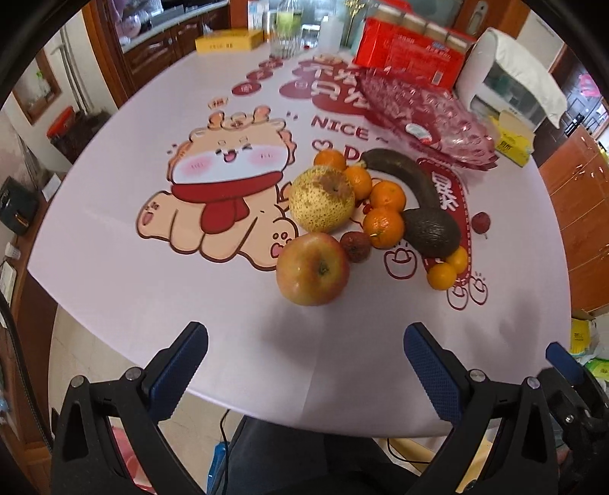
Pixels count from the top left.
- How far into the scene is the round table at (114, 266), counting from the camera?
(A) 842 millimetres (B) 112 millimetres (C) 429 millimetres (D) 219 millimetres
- (D)
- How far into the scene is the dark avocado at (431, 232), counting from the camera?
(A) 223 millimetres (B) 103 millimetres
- (A)
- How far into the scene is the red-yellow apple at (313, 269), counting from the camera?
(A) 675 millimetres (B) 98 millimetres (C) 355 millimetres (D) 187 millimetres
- (D)
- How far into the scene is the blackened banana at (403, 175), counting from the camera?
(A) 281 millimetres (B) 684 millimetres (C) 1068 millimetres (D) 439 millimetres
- (A)
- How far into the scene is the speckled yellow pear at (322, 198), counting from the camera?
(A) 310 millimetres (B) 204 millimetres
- (B)
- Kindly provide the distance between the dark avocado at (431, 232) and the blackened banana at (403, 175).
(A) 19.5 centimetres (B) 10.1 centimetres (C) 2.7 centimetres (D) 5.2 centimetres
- (B)
